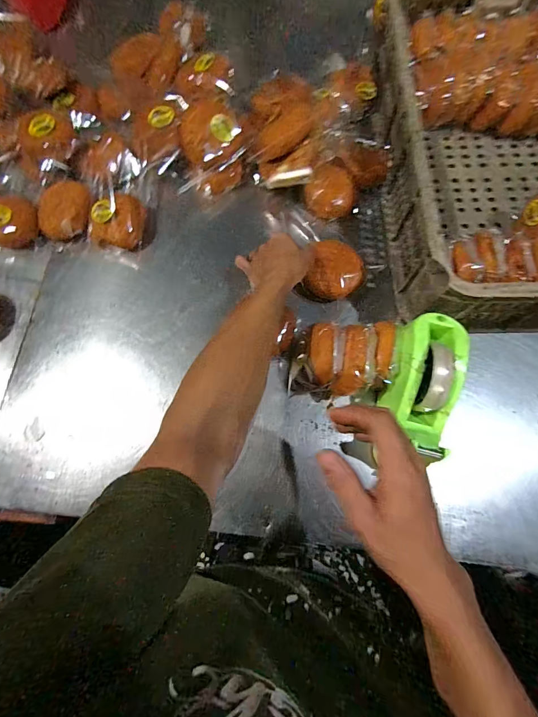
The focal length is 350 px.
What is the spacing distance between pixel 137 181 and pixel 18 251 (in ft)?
0.772

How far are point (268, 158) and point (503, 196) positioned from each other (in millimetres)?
423

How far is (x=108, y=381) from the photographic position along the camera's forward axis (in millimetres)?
522

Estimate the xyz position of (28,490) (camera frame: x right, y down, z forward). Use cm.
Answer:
(-33.7, 18.5, 48.6)

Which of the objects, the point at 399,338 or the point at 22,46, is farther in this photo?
the point at 22,46

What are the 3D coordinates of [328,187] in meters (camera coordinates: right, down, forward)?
(0.102, -0.291, 0.584)

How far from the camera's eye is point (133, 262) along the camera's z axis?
0.563m

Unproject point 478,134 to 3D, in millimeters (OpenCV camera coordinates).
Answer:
(383, -408, 631)

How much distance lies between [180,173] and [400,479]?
58.2 cm

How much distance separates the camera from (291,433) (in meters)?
0.504

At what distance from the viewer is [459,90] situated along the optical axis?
0.595m

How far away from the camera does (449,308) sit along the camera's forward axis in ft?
1.552

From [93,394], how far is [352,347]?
381 mm

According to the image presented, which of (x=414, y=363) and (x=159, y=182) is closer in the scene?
(x=414, y=363)

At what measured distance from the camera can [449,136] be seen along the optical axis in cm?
63.5

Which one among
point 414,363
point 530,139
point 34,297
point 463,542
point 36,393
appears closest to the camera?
point 414,363

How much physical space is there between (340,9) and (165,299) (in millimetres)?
941

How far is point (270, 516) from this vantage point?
1.578 ft

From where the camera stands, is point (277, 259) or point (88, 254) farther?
point (88, 254)

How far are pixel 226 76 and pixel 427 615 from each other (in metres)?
0.772

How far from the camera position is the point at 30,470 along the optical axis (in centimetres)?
49.0

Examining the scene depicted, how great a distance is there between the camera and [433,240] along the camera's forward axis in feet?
1.406

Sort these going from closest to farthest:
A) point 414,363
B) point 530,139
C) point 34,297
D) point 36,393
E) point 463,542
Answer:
point 414,363 → point 463,542 → point 36,393 → point 34,297 → point 530,139
